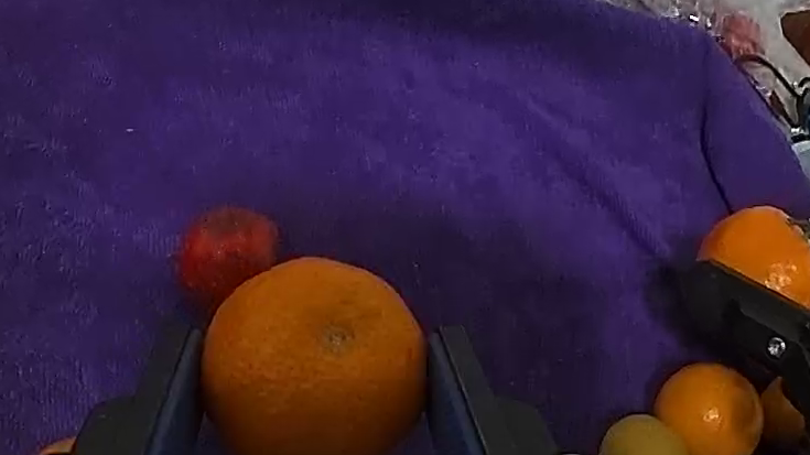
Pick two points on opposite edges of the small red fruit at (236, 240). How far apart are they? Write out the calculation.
Physical size ≈ 2.4 cm
Opposite edges: (179, 283), (267, 218)
Apparent size = √((267 - 179)² + (283 - 218)²) = 109 px
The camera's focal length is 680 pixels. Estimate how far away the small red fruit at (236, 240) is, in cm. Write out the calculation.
Distance = focal length × physical size / apparent size = 680 × 2.4 / 109 = 15.0 cm
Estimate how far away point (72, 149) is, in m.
0.168
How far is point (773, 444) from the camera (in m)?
0.172
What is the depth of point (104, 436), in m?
0.083
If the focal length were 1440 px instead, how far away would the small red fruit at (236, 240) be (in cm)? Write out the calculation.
Distance = focal length × physical size / apparent size = 1440 × 2.4 / 109 = 31.7 cm
